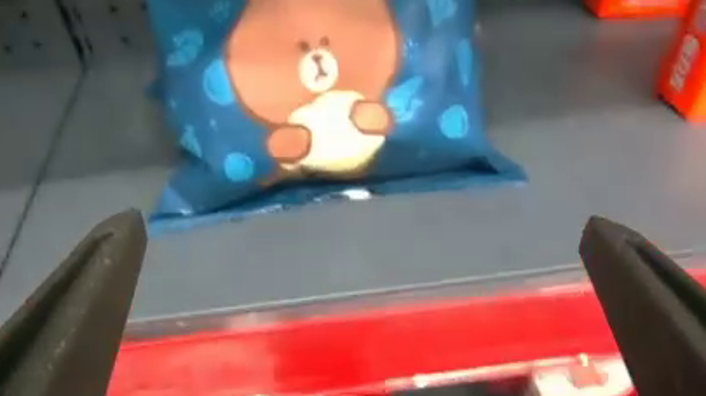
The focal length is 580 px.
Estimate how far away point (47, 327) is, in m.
0.088
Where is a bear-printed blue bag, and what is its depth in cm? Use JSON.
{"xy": [312, 23], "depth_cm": 26.8}
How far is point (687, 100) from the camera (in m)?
0.347
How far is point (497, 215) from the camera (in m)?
0.307
